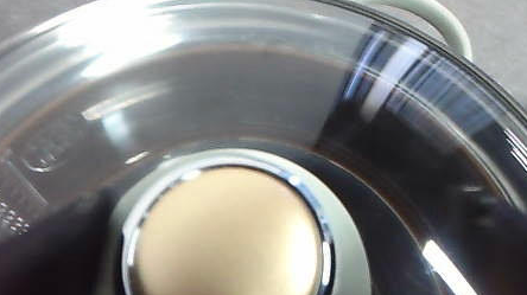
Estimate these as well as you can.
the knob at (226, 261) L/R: left
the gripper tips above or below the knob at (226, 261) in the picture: above
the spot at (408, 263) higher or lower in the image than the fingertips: lower
